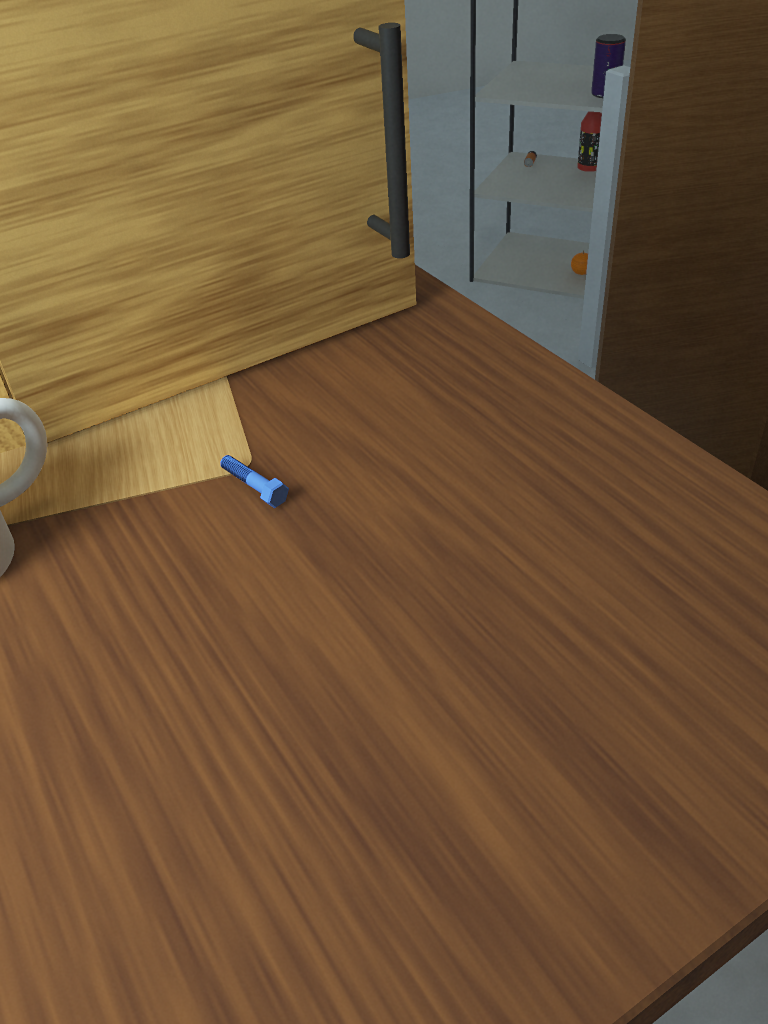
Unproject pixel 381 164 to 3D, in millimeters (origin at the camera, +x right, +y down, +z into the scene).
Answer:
(-1, -202, 524)

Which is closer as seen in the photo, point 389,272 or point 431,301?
point 389,272

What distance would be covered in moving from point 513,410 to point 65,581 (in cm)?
25.4

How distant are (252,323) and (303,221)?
0.066m

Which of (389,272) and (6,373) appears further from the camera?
(389,272)

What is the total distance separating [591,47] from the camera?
149.22 inches

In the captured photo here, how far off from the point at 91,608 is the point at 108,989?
0.172 m

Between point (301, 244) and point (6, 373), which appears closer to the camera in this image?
point (6, 373)

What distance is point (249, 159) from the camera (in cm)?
47.8

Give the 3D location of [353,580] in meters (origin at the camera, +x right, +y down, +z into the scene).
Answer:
(-0.014, 0.032, 0.415)

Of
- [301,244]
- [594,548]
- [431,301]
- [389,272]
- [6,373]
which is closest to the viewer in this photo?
[594,548]

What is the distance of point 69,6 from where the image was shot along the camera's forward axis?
0.395 m

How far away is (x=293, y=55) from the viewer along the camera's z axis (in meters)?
0.461

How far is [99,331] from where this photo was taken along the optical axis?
485mm

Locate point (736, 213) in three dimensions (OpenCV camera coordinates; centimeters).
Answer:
(46.7, -39.6, 119.5)

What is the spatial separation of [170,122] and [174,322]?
106mm

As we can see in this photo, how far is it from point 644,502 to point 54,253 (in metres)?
0.318

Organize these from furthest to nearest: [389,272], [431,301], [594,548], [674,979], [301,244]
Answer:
1. [431,301]
2. [389,272]
3. [301,244]
4. [594,548]
5. [674,979]

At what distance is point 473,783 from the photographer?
0.334 meters

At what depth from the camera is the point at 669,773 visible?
0.332 m

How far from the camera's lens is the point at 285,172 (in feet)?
1.620

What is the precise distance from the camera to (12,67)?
0.396 meters

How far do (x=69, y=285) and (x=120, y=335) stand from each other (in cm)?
4.0
